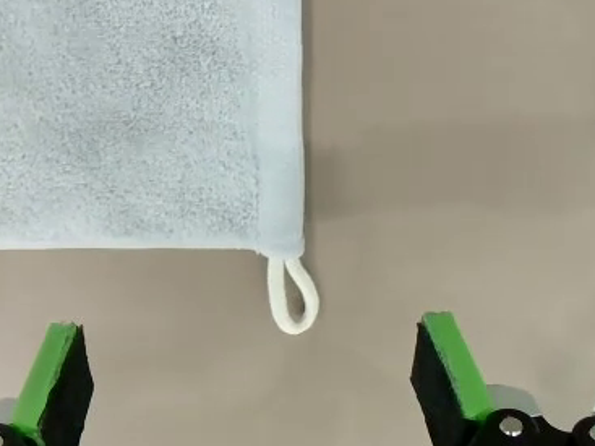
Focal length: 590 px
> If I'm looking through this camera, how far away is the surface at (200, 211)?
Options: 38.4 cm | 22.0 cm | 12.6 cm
22.0 cm
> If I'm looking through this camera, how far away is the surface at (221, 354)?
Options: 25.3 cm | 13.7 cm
25.3 cm
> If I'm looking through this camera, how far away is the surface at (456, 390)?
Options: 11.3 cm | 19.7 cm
11.3 cm
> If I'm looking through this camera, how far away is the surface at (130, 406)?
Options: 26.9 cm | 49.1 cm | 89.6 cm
26.9 cm
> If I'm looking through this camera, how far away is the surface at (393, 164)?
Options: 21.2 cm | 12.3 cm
21.2 cm
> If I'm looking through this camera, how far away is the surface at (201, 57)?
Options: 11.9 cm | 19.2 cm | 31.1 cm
19.2 cm
